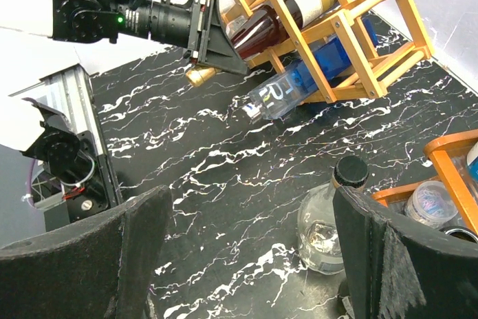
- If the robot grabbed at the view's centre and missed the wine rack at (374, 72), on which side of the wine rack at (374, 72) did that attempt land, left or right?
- Left
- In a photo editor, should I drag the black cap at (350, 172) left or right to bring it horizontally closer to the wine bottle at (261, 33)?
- Left
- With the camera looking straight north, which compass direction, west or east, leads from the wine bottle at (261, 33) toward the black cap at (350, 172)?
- East
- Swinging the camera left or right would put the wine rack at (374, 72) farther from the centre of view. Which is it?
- Left
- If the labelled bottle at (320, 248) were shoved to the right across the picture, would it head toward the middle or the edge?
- The edge
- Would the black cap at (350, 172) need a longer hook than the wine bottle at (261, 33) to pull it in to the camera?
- No
